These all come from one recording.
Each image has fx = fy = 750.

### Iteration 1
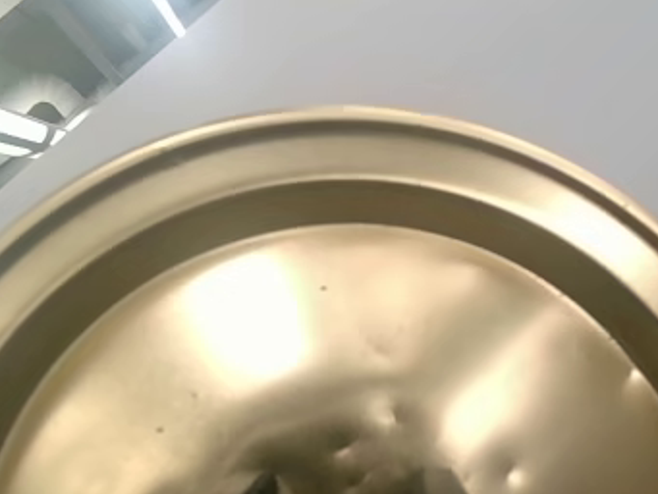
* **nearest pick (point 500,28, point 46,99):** point 500,28
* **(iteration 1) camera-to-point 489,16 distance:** 39.0 cm

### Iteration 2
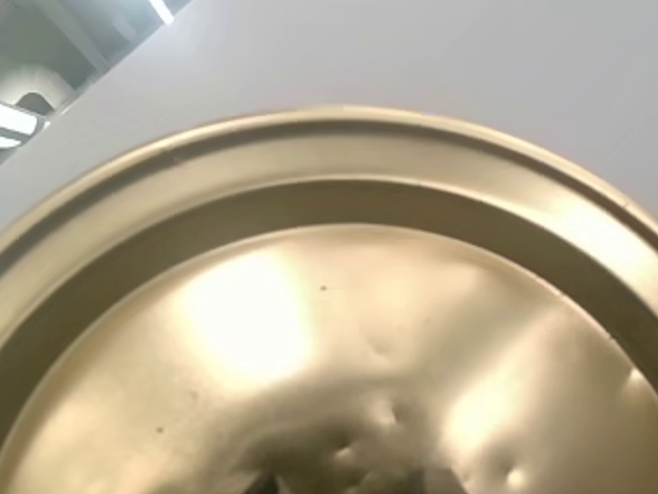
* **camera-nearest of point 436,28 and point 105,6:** point 436,28

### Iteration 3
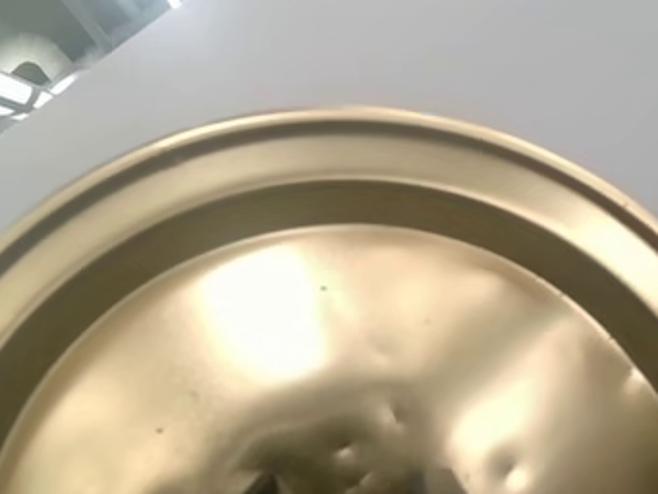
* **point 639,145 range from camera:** 40.4 cm
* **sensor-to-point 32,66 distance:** 82.1 cm
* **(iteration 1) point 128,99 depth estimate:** 36.7 cm
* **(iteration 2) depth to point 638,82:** 40.3 cm
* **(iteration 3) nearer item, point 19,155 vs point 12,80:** point 19,155
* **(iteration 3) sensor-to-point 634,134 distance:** 40.3 cm
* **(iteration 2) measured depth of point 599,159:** 40.1 cm
